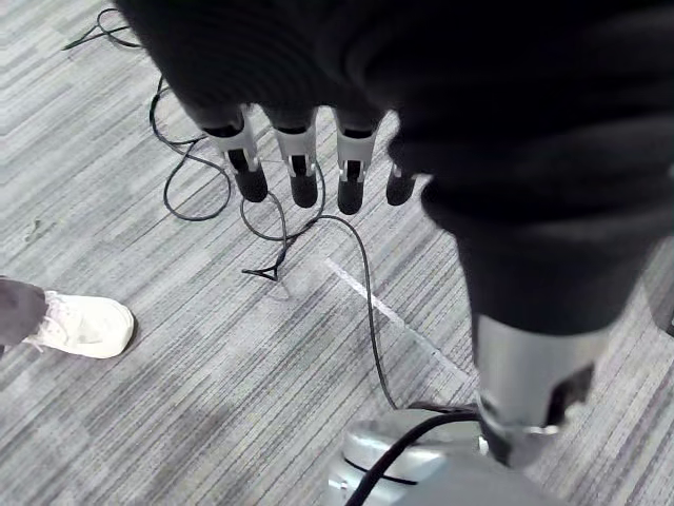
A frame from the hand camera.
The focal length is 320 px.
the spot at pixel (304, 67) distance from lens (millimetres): 116
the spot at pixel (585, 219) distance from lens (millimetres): 86
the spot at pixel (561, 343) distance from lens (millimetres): 117
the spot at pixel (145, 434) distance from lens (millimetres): 502
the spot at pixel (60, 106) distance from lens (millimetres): 797
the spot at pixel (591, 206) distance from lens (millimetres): 84
